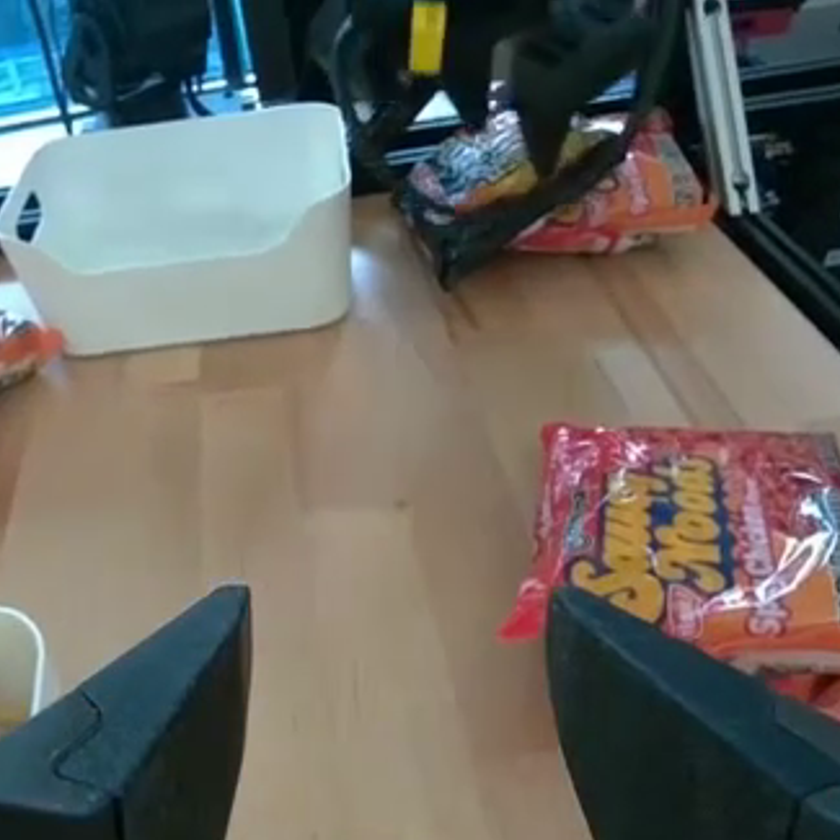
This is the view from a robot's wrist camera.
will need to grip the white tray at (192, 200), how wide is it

roughly 18.5cm

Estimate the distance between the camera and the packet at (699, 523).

roughly 29.2cm

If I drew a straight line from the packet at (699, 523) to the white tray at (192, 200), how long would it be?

roughly 39.5cm

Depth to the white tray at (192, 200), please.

roughly 55.6cm

